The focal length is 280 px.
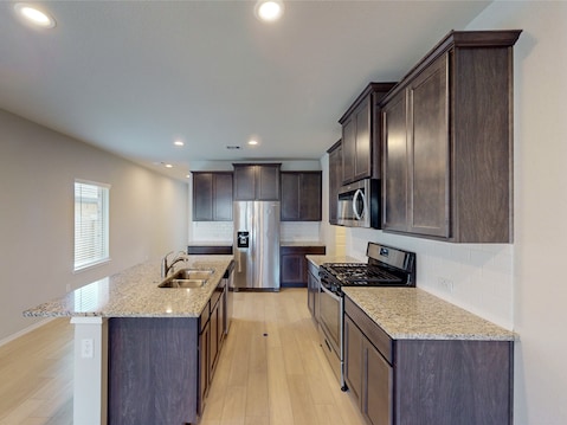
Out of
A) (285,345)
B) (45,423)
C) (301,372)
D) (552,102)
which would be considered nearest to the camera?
(552,102)

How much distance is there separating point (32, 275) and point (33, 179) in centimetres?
123

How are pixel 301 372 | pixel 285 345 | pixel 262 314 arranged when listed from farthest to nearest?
pixel 262 314 → pixel 285 345 → pixel 301 372

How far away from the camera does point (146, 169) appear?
22.2 ft

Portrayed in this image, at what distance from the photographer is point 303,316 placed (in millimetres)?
4143

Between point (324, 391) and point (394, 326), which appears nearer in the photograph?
point (394, 326)

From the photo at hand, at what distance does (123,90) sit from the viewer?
2402 mm

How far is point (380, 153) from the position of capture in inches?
96.1

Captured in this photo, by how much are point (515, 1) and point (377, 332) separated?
6.25ft

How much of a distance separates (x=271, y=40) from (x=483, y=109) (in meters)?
1.29

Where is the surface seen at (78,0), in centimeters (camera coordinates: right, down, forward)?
(-110, -113, 138)

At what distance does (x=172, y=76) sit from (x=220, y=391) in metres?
2.67

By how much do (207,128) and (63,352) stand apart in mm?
3053

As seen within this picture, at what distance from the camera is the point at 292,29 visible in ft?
5.66

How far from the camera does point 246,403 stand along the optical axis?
2212mm

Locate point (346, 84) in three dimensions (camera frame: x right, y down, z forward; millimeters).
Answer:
(527, -1123, 2520)

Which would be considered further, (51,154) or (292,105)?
(51,154)

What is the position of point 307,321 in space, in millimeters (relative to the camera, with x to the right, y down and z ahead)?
(297, 1521, 3953)

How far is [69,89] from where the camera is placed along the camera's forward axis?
236cm

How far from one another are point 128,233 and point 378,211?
548 cm

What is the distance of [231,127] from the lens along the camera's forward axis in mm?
3558

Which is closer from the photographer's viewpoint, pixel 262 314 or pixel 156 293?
pixel 156 293

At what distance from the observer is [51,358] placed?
2630 millimetres
